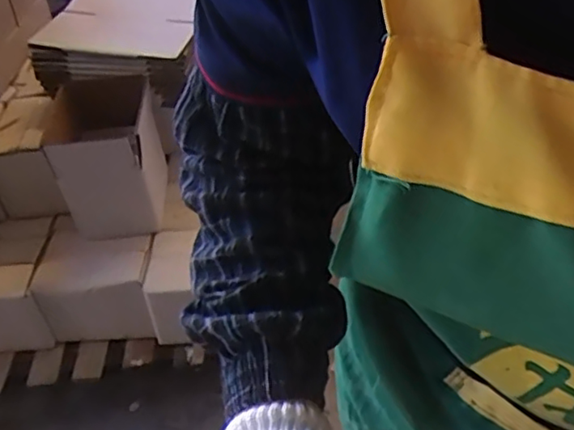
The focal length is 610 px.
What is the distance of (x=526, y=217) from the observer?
201mm

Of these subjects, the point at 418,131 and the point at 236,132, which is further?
the point at 236,132

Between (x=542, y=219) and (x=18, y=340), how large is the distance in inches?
49.23

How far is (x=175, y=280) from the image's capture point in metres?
1.224

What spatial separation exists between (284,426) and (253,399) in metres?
0.024

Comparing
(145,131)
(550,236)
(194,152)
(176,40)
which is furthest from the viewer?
(176,40)

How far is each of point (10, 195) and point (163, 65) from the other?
0.406 meters

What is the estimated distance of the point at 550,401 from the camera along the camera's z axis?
0.932 ft

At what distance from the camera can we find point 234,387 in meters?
0.339

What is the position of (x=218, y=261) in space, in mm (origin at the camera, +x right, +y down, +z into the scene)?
(-42, 28, 375)

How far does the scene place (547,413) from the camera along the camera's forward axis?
0.295 metres

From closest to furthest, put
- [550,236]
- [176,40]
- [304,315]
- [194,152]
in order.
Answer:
[550,236], [304,315], [194,152], [176,40]

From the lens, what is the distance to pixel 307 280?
0.360 m

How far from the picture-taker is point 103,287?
1.170 metres

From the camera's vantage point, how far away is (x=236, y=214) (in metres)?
0.369

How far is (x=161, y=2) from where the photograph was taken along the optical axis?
1520 millimetres

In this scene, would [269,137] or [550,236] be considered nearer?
[550,236]

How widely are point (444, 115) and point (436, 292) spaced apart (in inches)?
2.82

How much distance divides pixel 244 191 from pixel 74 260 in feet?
3.041

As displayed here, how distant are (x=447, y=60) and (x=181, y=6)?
4.907 ft

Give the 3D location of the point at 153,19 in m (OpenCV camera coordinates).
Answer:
(-0.324, -0.474, 1.486)

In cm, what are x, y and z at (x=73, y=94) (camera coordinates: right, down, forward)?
(-43.8, -24.8, 125.8)

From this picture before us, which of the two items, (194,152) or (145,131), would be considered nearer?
(194,152)
